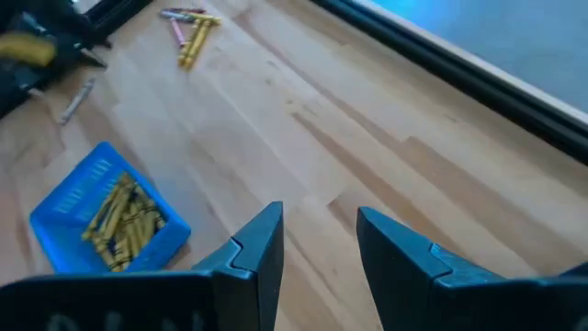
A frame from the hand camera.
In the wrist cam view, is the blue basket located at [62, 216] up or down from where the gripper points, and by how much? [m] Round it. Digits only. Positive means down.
0.12

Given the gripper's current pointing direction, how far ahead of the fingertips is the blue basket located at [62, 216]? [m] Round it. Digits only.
0.20

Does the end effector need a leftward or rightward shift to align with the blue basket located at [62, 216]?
left

